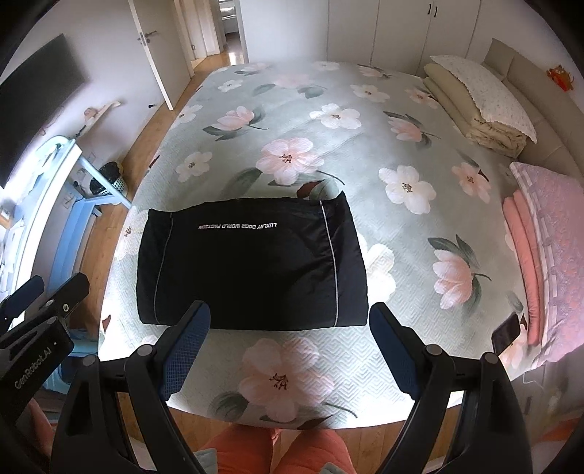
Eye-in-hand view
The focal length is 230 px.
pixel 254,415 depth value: 38.1 cm
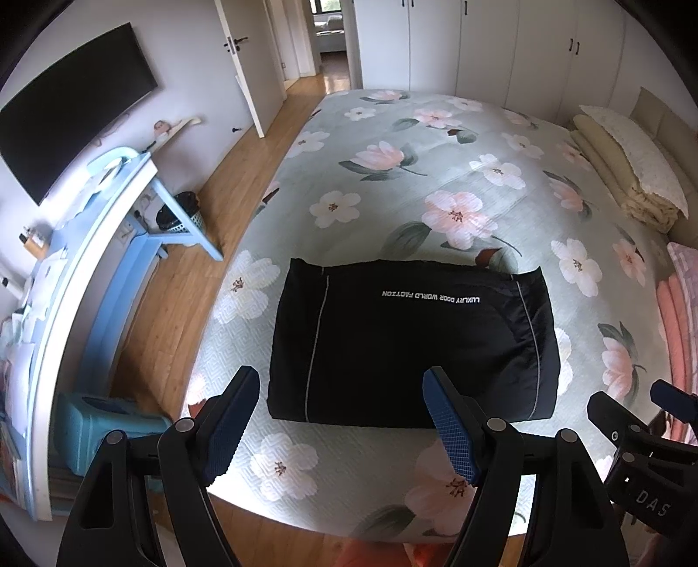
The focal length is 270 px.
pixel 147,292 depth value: 130.1 cm
